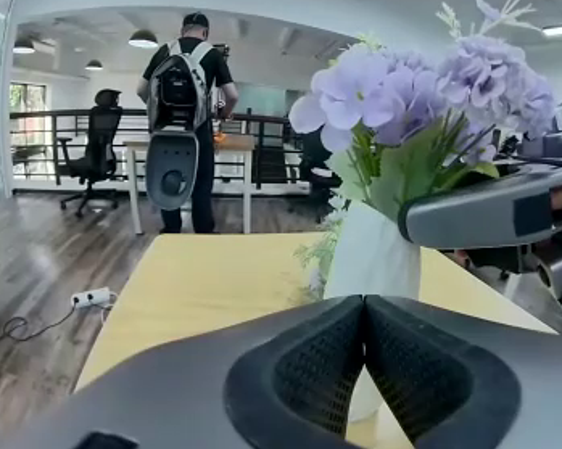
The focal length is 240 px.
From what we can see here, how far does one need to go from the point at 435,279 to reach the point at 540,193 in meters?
0.431

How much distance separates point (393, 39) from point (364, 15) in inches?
22.29

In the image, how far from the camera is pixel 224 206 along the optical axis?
9.493 ft

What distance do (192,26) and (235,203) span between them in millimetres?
1915

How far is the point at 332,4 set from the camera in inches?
95.09

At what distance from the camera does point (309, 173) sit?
101.38 inches

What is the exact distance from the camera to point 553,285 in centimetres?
9.1

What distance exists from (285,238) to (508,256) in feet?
1.591

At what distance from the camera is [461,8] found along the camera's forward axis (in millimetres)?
2432

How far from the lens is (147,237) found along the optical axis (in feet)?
7.096

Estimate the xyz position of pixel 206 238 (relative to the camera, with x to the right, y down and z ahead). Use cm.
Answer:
(-17.0, 3.5, 58.7)

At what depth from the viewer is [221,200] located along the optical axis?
3.063 meters

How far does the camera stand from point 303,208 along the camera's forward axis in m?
2.899

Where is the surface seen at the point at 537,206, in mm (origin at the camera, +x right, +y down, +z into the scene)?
(117, -3, 73)

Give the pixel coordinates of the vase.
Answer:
[371, 251]
